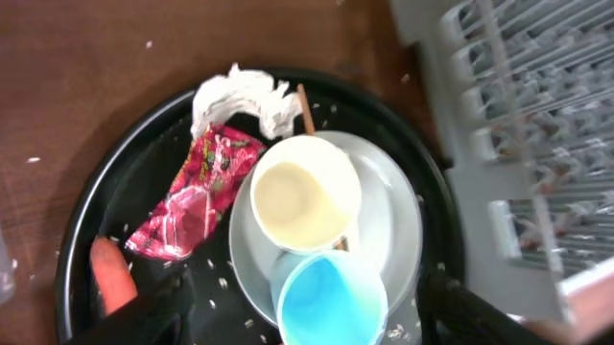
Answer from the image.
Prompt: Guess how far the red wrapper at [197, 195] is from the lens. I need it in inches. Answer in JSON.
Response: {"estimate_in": 10.3}

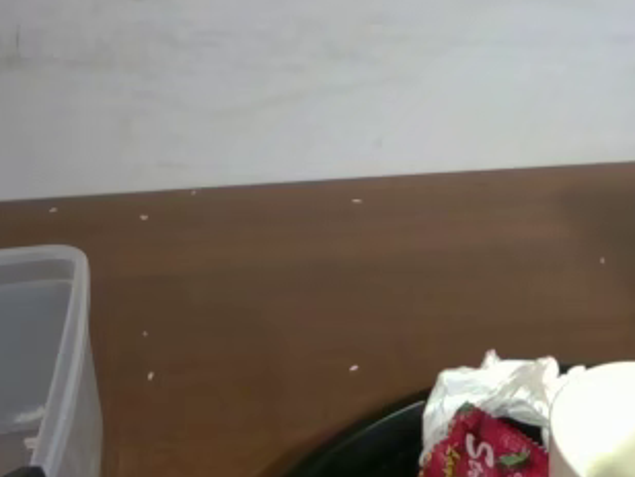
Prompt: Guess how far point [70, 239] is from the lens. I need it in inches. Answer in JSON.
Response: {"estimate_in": 21.4}

